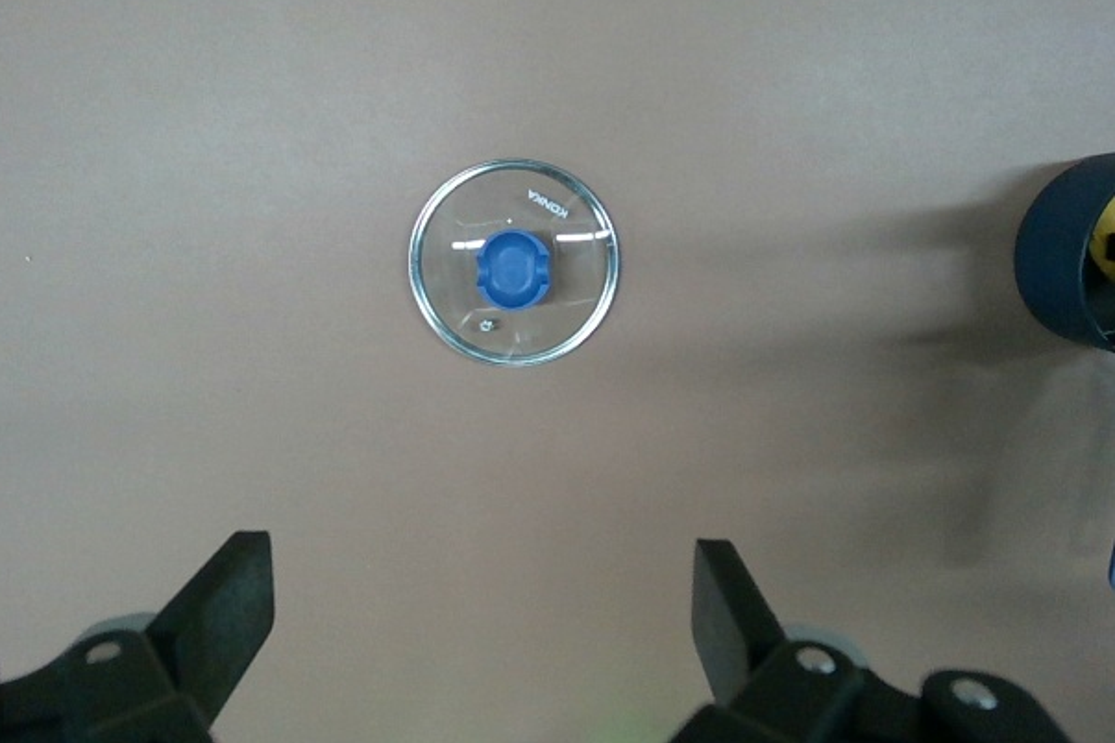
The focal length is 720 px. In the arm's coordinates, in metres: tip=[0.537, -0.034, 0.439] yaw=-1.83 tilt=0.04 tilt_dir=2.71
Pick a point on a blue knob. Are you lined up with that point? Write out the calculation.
Blue knob: at (513, 259)
Spot straight below the gripper: (521, 314)
Error right in the picture ≈ -0.004 m
Error up in the picture ≈ 0.050 m
Picture right, in the arm's axes = (cos(yaw), sin(yaw)) = (cos(-1.83), sin(-1.83)) = (-0.256, -0.967)
Picture up, in the arm's axes = (-sin(yaw), cos(yaw)) = (0.967, -0.256)
Move = error right × picture right + error up × picture up = -0.004 × (-0.256, -0.967) + 0.050 × (0.967, -0.256) = (0.049, -0.009) m
Target = tip + move = (0.537, -0.034) + (0.049, -0.009) = (0.586, -0.043) m
Distance to move = √(0.049² + (-0.009)²) = 0.050 m
Lined up (within 0.02 m)? 0.050 ≥ 0.02, so no
